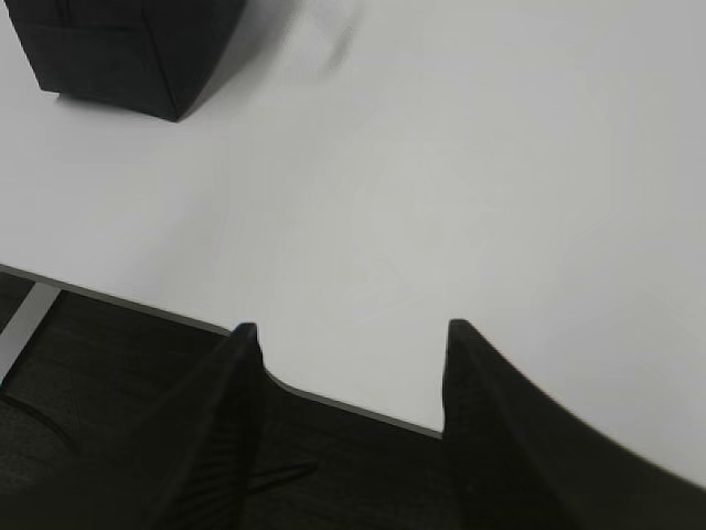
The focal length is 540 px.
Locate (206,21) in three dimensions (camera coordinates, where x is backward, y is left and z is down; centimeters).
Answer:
(-44.0, 12.0, -18.0)

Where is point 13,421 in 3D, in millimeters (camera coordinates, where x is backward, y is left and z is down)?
(-1122, 703, 362)

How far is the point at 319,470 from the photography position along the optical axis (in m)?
1.058

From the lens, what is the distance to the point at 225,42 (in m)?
0.505

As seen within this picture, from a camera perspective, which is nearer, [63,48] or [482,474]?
[482,474]

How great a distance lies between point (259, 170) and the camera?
17.02 inches

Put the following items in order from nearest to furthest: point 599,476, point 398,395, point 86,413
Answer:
1. point 599,476
2. point 398,395
3. point 86,413

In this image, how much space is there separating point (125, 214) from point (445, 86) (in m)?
0.289

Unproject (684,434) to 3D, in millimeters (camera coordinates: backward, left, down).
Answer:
(-323, -195, 112)

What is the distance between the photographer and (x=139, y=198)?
16.45 inches

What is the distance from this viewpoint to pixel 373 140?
0.449m

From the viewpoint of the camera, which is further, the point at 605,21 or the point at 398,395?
the point at 605,21

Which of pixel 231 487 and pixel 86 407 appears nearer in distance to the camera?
pixel 231 487

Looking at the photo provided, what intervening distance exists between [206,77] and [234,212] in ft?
0.480

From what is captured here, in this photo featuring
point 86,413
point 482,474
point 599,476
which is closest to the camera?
point 599,476

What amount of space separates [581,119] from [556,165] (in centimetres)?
5.8

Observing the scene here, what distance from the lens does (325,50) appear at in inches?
20.10

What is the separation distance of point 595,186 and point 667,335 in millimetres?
125

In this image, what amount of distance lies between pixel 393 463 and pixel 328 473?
0.128 meters

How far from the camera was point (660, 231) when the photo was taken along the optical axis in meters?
0.400

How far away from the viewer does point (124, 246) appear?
39.4 centimetres

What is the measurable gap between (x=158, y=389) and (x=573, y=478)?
47.28 inches

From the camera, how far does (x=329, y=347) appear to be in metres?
0.352
